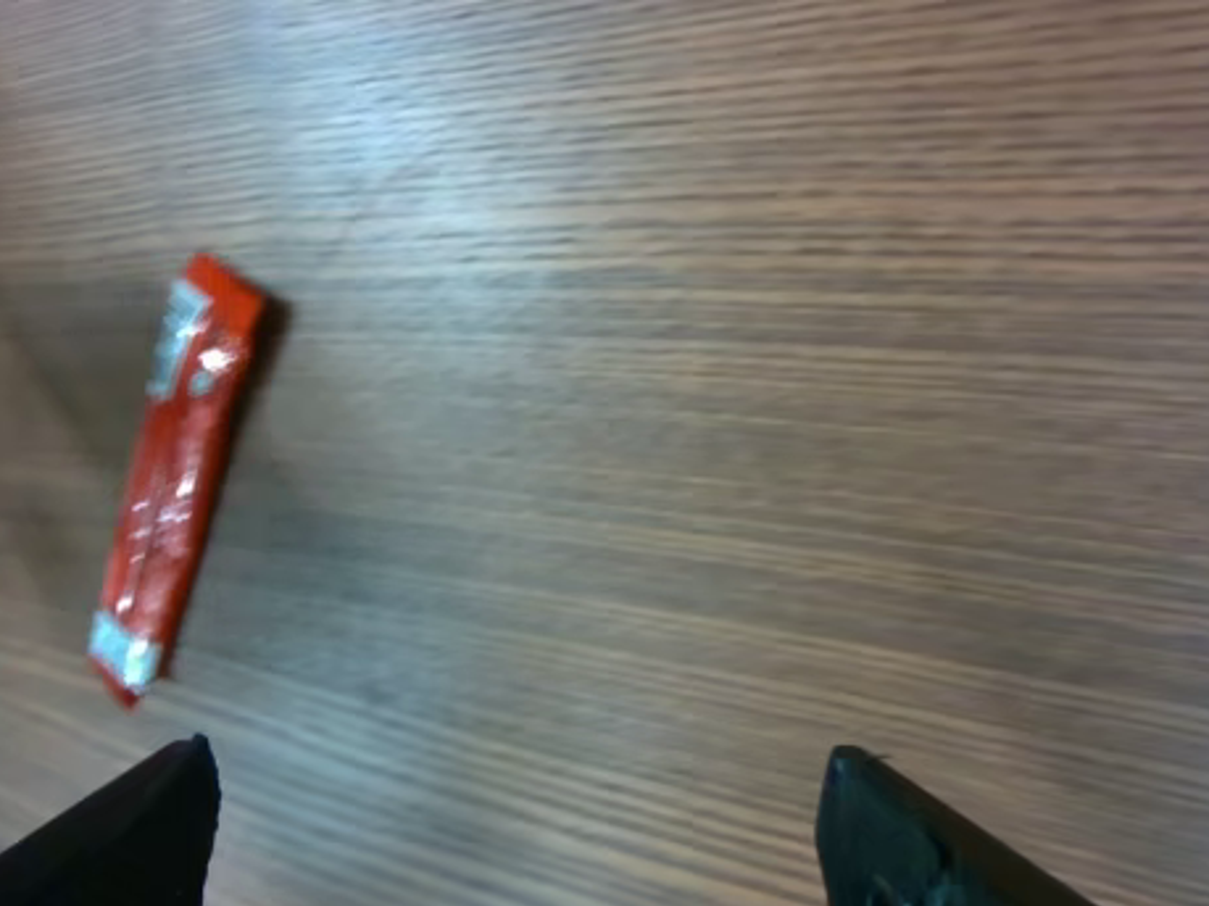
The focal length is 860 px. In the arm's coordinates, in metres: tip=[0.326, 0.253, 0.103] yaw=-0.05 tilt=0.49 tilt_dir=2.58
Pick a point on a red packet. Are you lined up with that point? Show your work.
Red packet: at (204, 346)
Where the gripper would land: (726, 536)
Offset right in the picture ≈ -0.145 m
Offset up in the picture ≈ 0.040 m
Picture right, in the arm's axes = (cos(yaw), sin(yaw)) = (cos(-0.05), sin(-0.05)) = (0.999, -0.050)
Picture up, in the arm's axes = (-sin(yaw), cos(yaw)) = (0.050, 0.999)
Move = offset right * picture right + offset up * picture up = -0.145 * (0.999, -0.050) + 0.040 * (0.050, 0.999) = (-0.143, 0.047) m
New position = tip + move = (0.326, 0.253) + (-0.143, 0.047) = (0.183, 0.300) m
Distance to move = sqrt((-0.143)^2 + 0.047^2) = 0.151 m
Lined up (within 0.02 m)? 0.151 >= 0.02, so no
